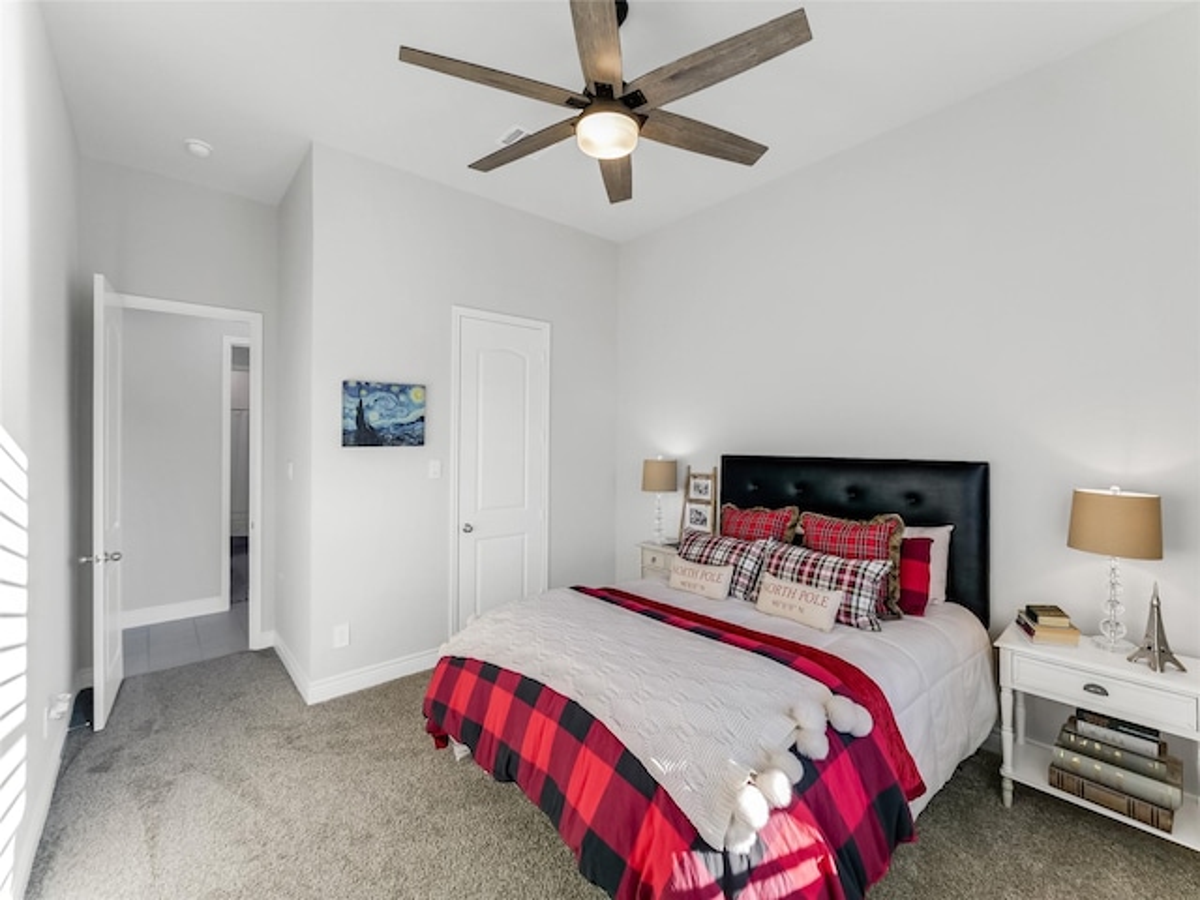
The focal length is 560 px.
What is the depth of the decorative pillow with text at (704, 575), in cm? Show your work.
Endpoints: (669, 573), (730, 584)
Physical span ≈ 30.3 cm
Span in pixels = √((730 − 669)² + (584 − 573)²) = 62 px
Distance from the camera = focal length × physical span / span in pixels = 560 × 30.3 / 62 = 273.7 cm
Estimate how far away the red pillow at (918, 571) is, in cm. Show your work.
Endpoints: (916, 537), (914, 615)
Physical span ≈ 34.8 cm
Span in pixels = √((916 − 914)² + (615 − 537)²) = 78 px
Distance from the camera = focal length × physical span / span in pixels = 560 × 34.8 / 78 = 249.8 cm
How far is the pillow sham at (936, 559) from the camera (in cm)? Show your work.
Endpoints: (939, 526), (930, 603)
Physical span ≈ 36.0 cm
Span in pixels = √((939 − 930)² + (603 − 526)²) = 78 px
Distance from the camera = focal length × physical span / span in pixels = 560 × 36.0 / 78 = 258.5 cm
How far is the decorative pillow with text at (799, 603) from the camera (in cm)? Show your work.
Endpoints: (758, 592), (838, 611)
Physical span ≈ 34.6 cm
Span in pixels = √((838 − 758)² + (611 − 592)²) = 82 px
Distance from the camera = focal length × physical span / span in pixels = 560 × 34.6 / 82 = 236.3 cm
